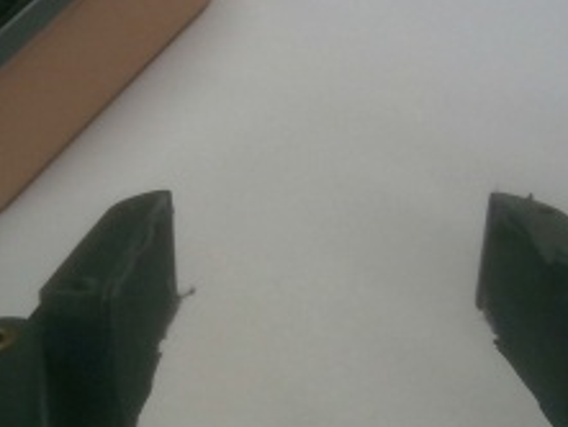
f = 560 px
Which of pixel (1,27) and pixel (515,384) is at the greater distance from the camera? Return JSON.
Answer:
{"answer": "pixel (1,27)"}
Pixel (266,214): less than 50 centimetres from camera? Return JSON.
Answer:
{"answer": true}
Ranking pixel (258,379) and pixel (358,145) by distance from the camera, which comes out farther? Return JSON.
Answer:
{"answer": "pixel (358,145)"}
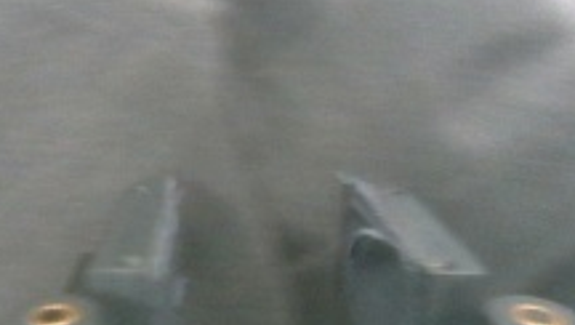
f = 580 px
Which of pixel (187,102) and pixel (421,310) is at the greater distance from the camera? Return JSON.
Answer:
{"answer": "pixel (187,102)"}
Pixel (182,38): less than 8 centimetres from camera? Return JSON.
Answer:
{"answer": false}
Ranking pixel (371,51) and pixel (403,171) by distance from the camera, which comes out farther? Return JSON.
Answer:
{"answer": "pixel (371,51)"}
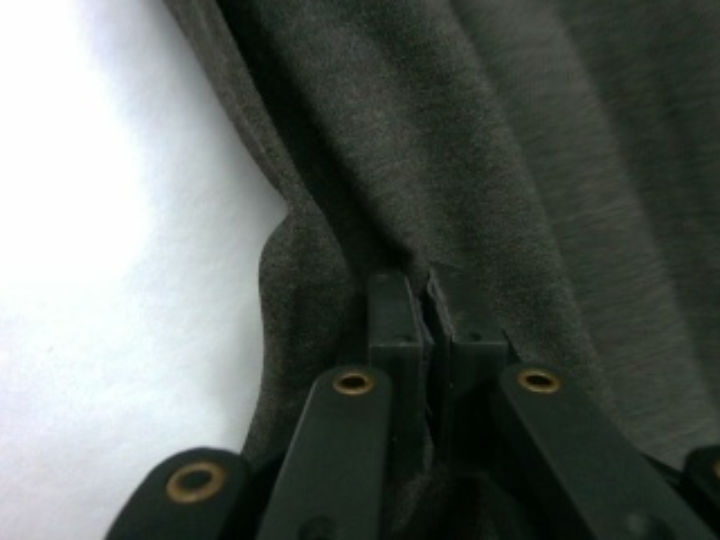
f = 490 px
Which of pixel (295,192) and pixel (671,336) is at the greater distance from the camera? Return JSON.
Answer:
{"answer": "pixel (671,336)"}
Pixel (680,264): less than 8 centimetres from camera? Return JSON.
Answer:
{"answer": false}
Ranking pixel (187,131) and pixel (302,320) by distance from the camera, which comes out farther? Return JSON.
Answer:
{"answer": "pixel (187,131)"}
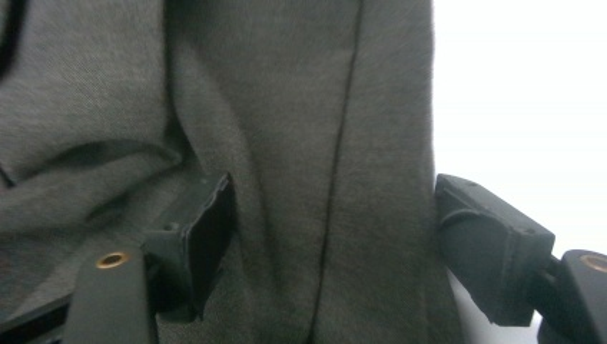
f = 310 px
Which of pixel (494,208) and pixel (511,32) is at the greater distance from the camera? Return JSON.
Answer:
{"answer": "pixel (511,32)"}
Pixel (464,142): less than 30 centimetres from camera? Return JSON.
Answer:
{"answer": true}
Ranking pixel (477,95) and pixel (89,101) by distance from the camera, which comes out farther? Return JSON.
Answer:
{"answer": "pixel (477,95)"}
